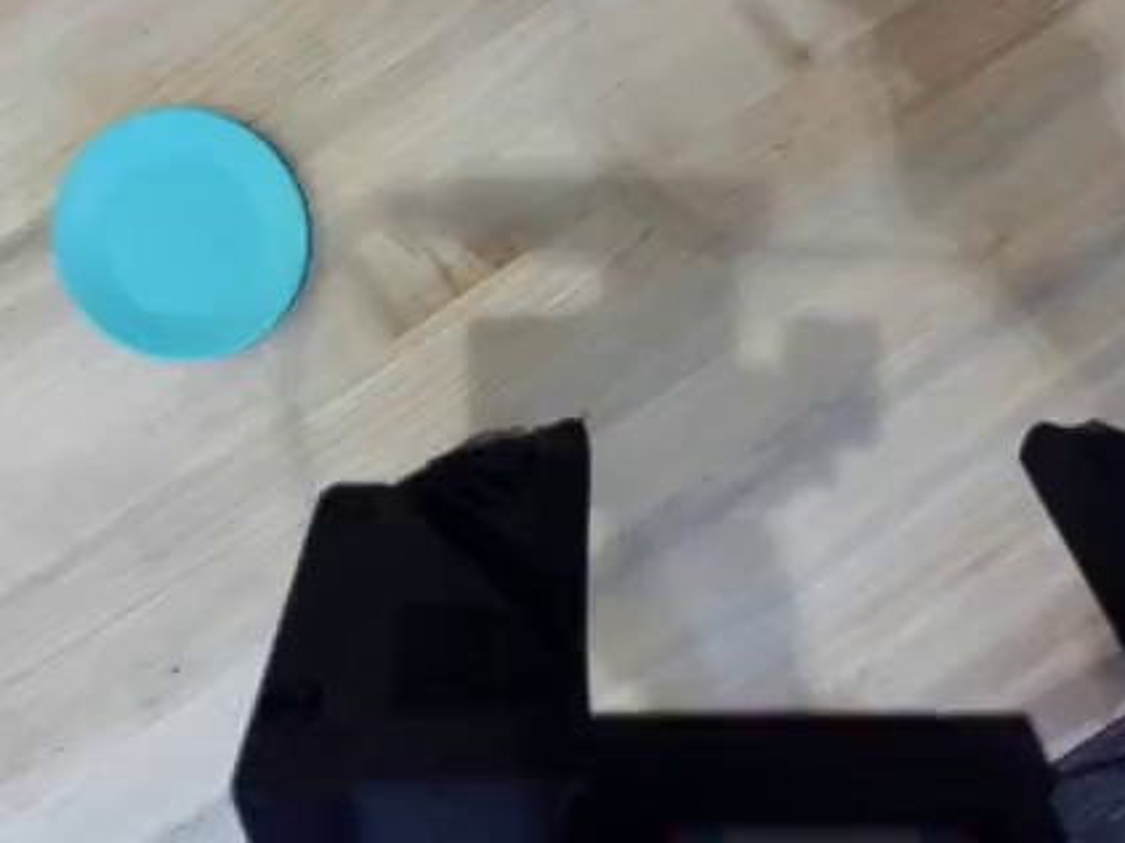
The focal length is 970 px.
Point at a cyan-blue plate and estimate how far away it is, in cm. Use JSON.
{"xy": [179, 208], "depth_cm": 44.6}
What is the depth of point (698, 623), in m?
0.476
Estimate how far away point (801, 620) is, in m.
0.478
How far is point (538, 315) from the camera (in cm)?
46.1
